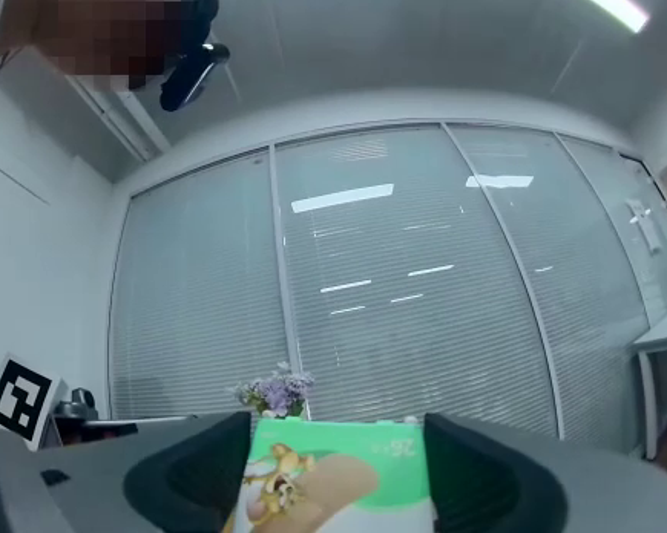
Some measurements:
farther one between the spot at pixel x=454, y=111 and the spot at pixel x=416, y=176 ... the spot at pixel x=454, y=111
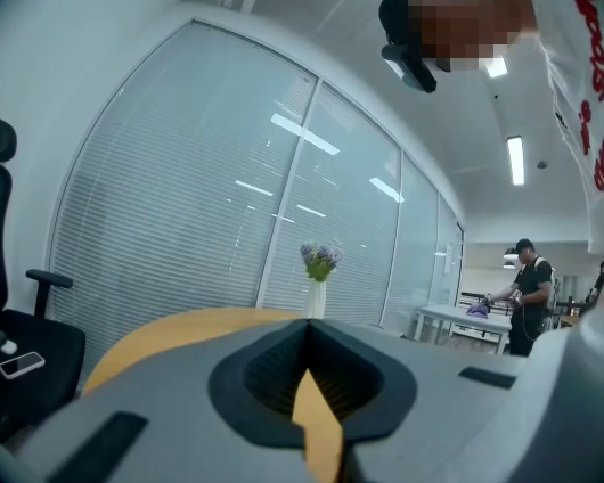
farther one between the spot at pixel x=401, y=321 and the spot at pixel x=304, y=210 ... the spot at pixel x=401, y=321
